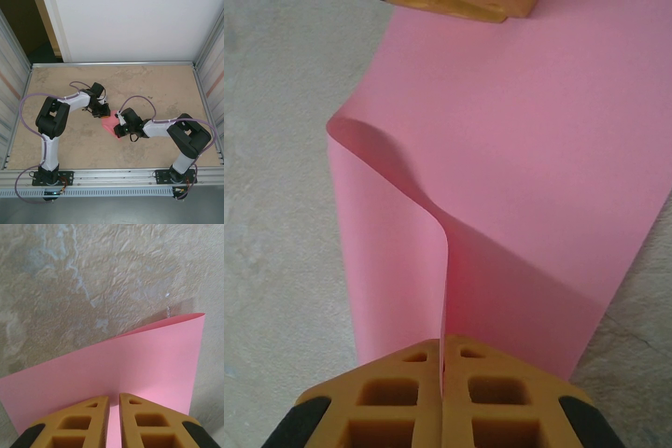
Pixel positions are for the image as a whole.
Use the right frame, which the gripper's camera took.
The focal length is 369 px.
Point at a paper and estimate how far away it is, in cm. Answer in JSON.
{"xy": [557, 158], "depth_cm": 9.0}
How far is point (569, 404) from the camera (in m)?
0.061
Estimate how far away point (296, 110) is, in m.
0.137
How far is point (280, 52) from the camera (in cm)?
14.4
